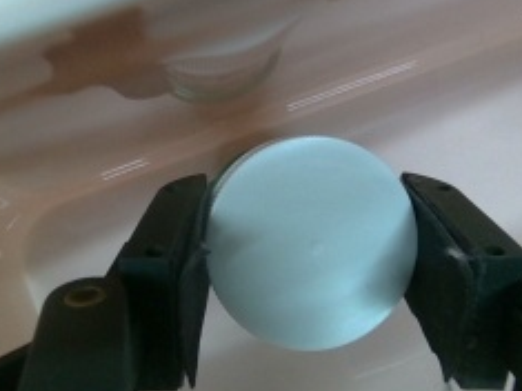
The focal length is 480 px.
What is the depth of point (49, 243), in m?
0.152
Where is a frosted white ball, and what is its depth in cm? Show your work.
Position in the image: (312, 236)
Endpoints: (312, 138), (312, 349)
Apparent size = 349 - 138 = 211 px
Real size ≈ 3.9 cm
Depth = focal length × real size / apparent size = 480 × 3.9 / 211 = 8.9 cm
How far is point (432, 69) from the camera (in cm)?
15.7
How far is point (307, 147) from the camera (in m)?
0.088
